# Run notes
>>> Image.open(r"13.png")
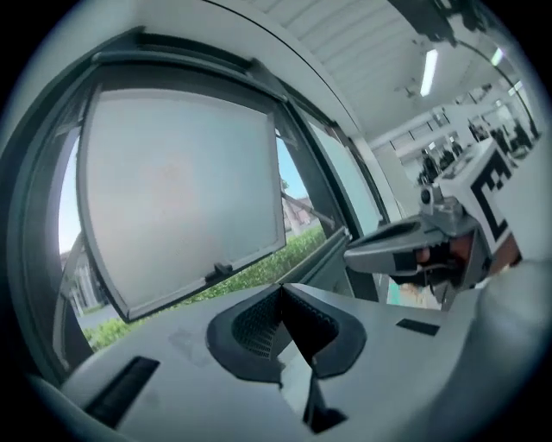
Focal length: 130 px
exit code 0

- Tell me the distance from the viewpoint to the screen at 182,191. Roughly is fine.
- roughly 15 inches
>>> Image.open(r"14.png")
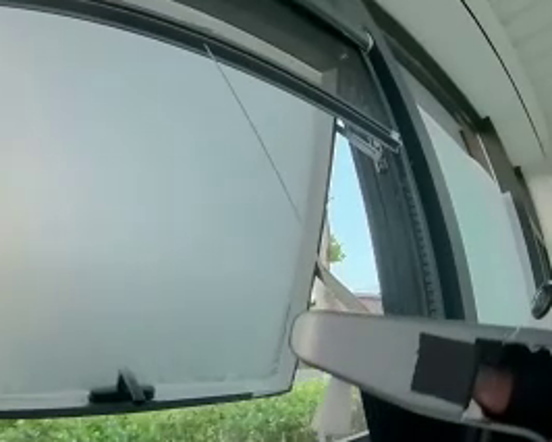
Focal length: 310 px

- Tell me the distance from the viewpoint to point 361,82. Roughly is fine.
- roughly 28 inches
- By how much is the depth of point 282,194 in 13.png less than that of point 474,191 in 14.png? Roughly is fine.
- 25 inches
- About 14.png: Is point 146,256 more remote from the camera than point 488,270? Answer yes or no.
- no
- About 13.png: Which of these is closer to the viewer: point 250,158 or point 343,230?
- point 343,230
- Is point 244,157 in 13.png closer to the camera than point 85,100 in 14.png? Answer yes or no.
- no
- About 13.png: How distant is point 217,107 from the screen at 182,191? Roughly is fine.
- roughly 15 inches
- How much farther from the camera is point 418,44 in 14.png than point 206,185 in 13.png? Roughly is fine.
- 46 inches
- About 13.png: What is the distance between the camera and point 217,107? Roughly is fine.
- roughly 16 inches
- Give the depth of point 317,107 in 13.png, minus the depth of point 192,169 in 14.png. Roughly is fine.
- 36 inches
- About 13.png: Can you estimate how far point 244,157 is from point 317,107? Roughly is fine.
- roughly 69 inches
